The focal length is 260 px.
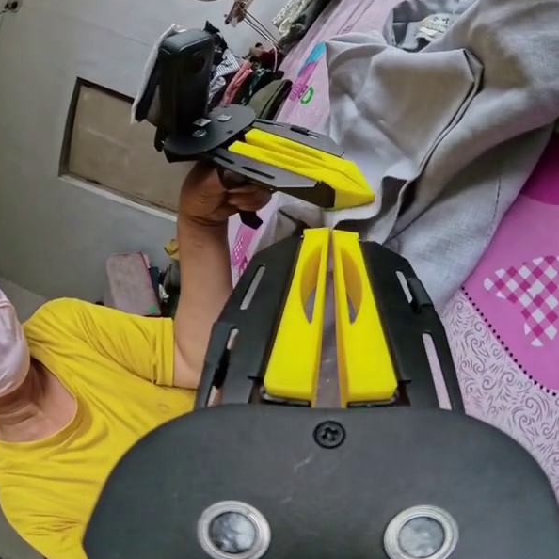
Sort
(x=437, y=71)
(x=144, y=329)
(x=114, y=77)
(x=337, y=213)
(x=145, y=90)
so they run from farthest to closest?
1. (x=114, y=77)
2. (x=145, y=90)
3. (x=144, y=329)
4. (x=337, y=213)
5. (x=437, y=71)

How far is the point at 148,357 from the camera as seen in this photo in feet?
1.121

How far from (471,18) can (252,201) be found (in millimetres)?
202

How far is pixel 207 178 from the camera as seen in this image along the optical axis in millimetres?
200

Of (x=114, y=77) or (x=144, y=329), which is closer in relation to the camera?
(x=144, y=329)

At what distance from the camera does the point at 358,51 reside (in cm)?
17.2

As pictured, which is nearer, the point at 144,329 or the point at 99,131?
the point at 144,329

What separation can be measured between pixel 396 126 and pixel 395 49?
70mm

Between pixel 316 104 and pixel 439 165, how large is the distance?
318 millimetres

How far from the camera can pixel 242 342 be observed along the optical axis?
0.075 meters

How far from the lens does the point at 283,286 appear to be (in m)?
0.089

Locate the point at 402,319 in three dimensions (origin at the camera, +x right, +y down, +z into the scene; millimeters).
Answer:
(36, 13, 74)

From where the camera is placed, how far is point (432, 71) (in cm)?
10.2

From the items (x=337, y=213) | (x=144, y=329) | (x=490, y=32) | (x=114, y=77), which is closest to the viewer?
(x=490, y=32)

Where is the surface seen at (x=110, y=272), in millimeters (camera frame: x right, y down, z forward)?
(-1394, -5, 1984)

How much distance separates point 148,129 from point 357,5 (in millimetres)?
1759

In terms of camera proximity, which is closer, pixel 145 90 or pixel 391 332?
pixel 391 332

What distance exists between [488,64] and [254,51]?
4.430ft

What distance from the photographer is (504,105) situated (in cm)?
6.6

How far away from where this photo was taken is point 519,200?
9.2 cm

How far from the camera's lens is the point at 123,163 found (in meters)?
1.773

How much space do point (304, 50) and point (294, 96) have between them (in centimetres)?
31.3

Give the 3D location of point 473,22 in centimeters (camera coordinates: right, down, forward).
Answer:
(8.9, -12.0, 6.1)
